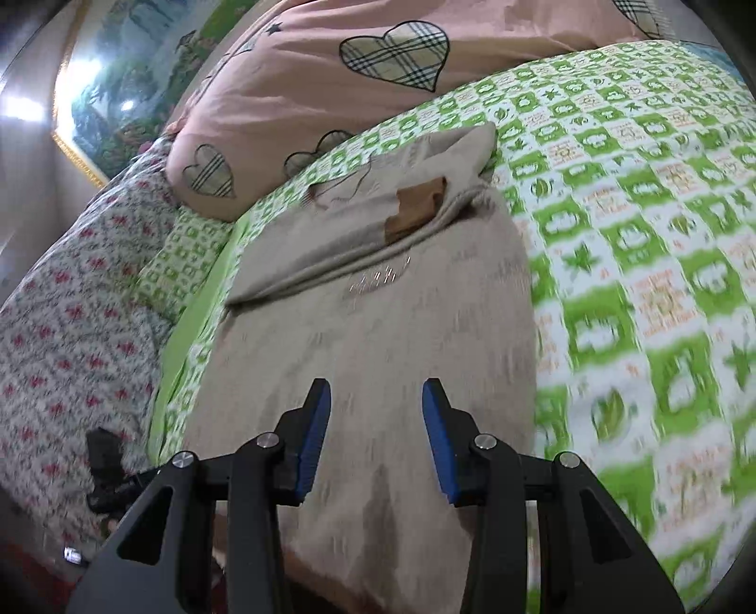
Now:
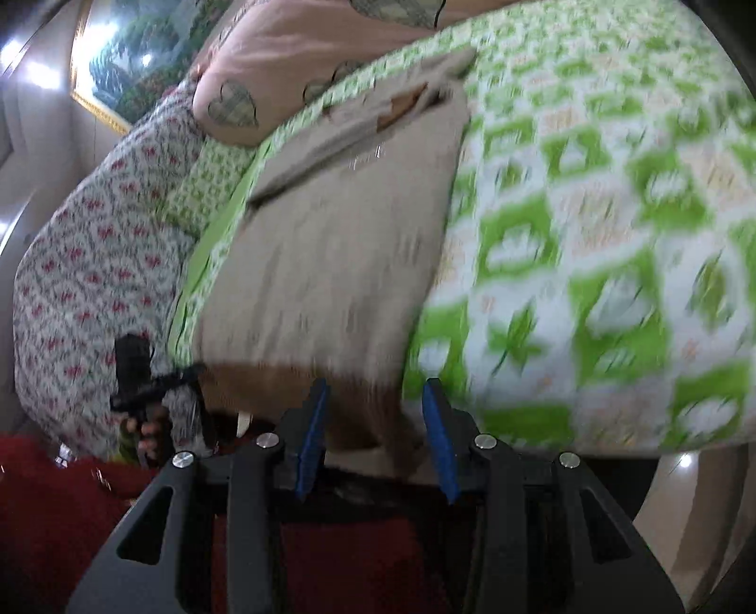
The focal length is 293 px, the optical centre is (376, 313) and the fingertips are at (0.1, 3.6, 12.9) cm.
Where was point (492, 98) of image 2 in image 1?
[548, 221]
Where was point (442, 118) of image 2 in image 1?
[482, 240]
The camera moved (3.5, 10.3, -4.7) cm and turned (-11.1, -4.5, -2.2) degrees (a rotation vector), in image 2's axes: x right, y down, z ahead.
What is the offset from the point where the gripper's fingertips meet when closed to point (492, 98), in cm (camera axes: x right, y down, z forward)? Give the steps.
Same point in image 1: (548, 221)
Lens distortion: large, but it has little effect on this depth
With the camera's turn undone = (548, 221) rotated by (11.1, 4.5, 2.2) degrees = (603, 155)
Shift in x = 603 - 492 = 111 px
Pixels from centre = 603 - 376 = 227 px
Depth = (focal length · move right - pixels from centre · move ahead) / shift = (293 · 3.5 - 227 · (-4.7)) / 111 = (1025.5 - (-1066.9)) / 111 = 2092.4 / 111 = 18.9 cm
Right of the camera ≈ 10.1 cm
Down from the camera ≈ -18.8 cm
From the fingertips = (right, down, depth) - fingertips = (10.1, -18.8, 18.9) - (0.1, 3.6, 12.9) = (10.0, -22.4, 6.0) cm
Between the fingers? no
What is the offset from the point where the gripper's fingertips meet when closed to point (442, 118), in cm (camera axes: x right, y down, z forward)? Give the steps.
Same point in image 1: (482, 240)
Lens distortion: too large to triangulate
Estimated depth ≈ 23.4 cm
Right of the camera ≈ 6.4 cm
Down from the camera ≈ -19.0 cm
From the fingertips = (right, down, depth) - fingertips = (6.4, -19.0, 23.4) - (0.1, 3.6, 12.9) = (6.3, -22.6, 10.5) cm
Between the fingers? no
